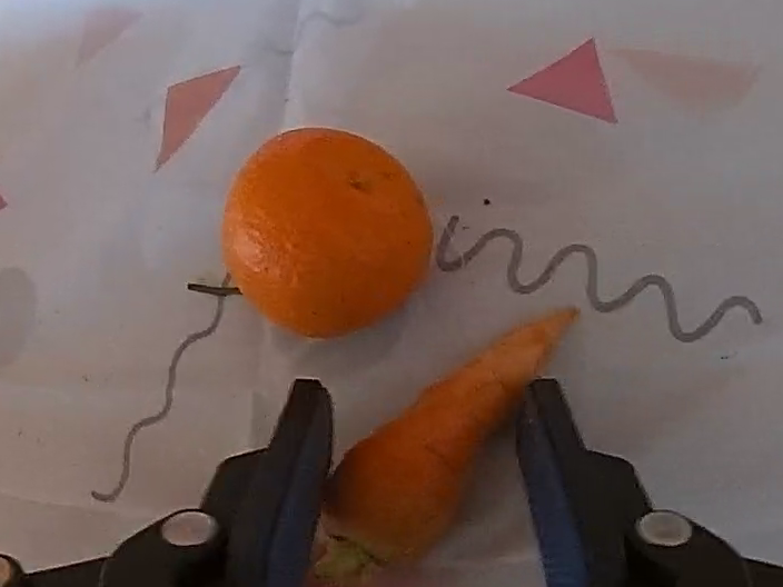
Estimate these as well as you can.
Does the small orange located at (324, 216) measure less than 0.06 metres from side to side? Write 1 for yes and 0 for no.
1
